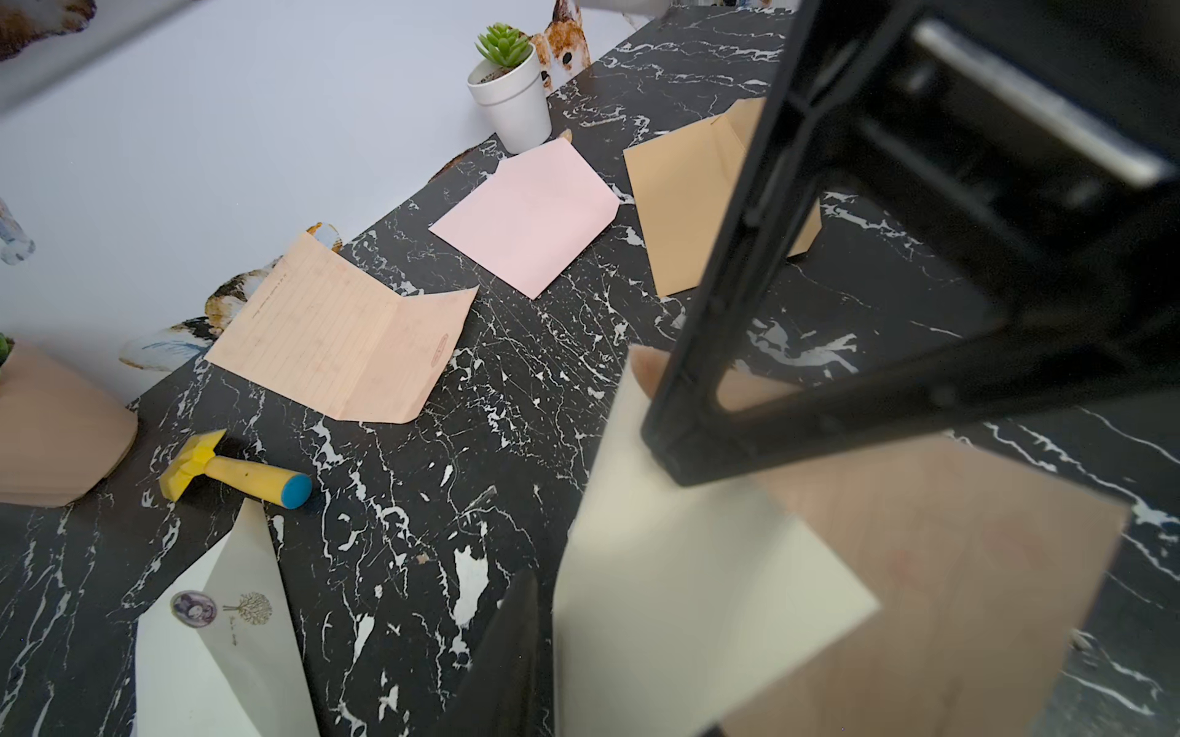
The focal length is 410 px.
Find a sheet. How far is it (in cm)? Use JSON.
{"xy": [350, 346], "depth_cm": 39.3}
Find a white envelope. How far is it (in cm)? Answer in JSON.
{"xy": [219, 674], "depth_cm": 22.4}
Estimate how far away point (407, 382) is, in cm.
36.5
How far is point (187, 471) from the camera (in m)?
0.353
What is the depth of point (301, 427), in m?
0.380
